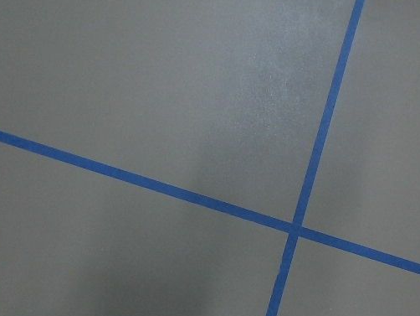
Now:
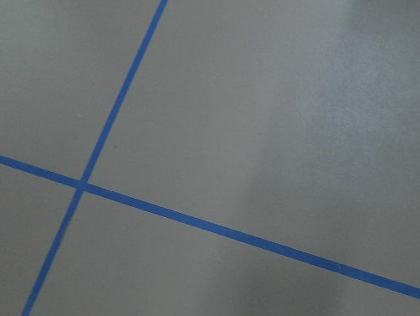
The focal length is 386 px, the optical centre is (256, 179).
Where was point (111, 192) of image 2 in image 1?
out of view
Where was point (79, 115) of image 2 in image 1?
out of view
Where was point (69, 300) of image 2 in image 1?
out of view
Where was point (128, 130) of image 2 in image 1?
out of view
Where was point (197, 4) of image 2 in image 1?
out of view
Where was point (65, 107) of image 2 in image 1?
out of view
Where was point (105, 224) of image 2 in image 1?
out of view
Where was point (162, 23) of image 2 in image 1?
out of view
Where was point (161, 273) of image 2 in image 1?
out of view
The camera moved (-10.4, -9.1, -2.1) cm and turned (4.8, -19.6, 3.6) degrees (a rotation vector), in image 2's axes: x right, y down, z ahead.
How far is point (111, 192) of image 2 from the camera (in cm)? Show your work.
In image 1: out of view, so can't triangulate
Estimated depth: about 52.7 cm
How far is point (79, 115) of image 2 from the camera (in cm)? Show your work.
In image 1: out of view, so can't triangulate
Estimated depth: about 58.1 cm
